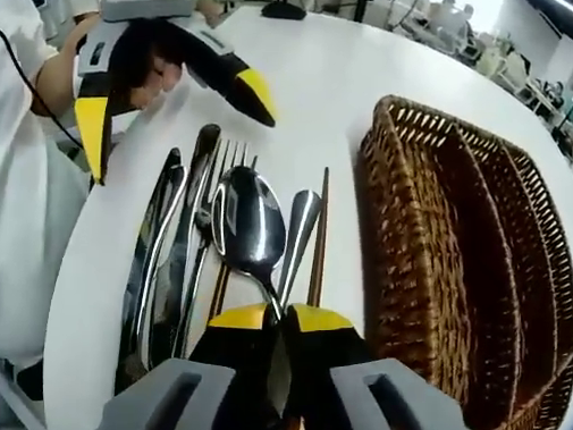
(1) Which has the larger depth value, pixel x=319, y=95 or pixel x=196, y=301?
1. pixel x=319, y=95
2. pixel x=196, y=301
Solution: 1
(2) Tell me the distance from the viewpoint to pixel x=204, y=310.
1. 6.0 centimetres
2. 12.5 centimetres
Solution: 2
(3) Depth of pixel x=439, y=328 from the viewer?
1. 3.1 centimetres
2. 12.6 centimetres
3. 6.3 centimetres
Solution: 2
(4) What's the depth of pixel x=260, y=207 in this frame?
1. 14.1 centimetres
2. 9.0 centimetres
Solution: 1
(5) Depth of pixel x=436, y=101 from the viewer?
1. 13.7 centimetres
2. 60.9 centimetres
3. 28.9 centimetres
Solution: 3
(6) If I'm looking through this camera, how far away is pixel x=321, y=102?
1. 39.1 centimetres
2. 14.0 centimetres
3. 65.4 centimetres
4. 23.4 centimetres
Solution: 4
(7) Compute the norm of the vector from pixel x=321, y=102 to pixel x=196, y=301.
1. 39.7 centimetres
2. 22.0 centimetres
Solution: 2
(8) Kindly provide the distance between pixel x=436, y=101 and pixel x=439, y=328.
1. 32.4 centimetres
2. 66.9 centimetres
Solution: 1
